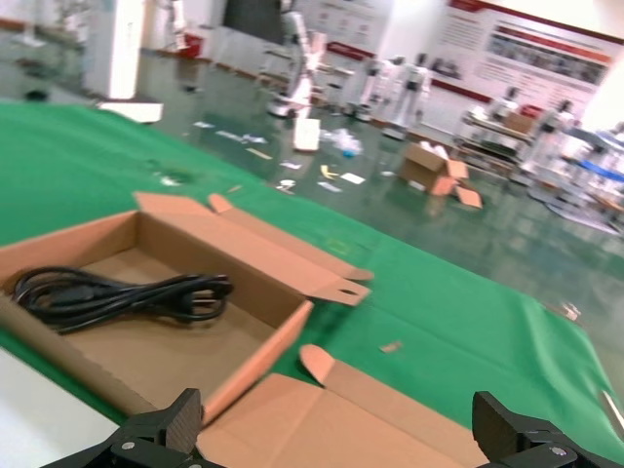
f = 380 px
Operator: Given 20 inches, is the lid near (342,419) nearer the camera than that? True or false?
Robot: true
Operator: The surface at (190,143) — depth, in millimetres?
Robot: 3381 millimetres
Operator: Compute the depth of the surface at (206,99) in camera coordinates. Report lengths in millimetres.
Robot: 5168 millimetres
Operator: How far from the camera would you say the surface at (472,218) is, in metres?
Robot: 3.965 metres
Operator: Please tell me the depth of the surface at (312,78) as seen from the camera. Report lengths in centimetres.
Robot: 555.6 centimetres
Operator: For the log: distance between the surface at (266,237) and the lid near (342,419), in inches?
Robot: 13.3 inches
